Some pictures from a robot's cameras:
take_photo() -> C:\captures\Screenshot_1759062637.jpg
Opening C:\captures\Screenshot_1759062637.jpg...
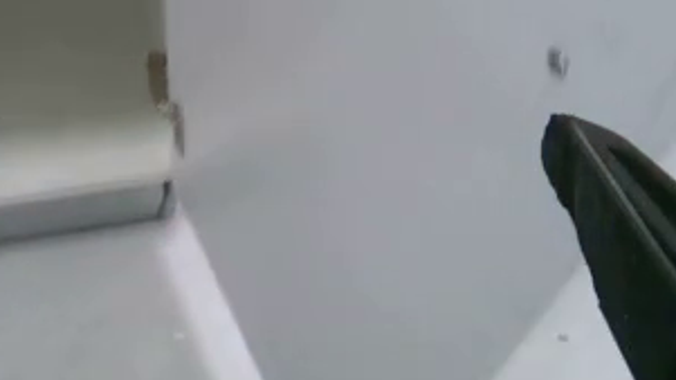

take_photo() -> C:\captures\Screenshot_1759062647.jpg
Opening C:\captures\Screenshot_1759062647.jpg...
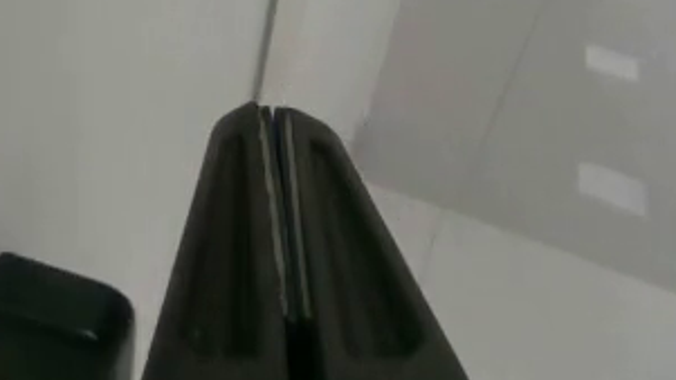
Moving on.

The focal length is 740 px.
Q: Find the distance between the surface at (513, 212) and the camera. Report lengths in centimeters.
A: 120.3 cm
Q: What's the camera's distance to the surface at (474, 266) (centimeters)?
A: 122.9 cm
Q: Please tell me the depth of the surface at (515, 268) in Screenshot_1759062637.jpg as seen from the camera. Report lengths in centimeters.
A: 28.6 cm
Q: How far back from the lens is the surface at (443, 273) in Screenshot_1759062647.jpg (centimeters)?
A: 120.6 cm
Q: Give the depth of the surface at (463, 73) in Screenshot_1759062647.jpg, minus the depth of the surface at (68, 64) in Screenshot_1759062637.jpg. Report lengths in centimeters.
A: 29.6 cm
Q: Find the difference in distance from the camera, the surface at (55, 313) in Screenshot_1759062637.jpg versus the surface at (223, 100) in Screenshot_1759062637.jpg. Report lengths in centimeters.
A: 21.5 cm
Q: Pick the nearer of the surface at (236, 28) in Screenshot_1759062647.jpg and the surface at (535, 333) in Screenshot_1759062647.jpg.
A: The surface at (236, 28) in Screenshot_1759062647.jpg
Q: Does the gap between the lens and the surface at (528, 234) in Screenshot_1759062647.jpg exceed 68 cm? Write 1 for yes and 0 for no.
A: 1
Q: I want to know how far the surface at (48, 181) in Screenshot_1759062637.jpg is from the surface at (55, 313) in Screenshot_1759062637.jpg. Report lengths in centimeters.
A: 15.4 cm
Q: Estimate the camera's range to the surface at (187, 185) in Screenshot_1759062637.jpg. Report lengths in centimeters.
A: 72.2 cm
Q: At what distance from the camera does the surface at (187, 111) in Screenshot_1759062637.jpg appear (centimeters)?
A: 64.4 cm
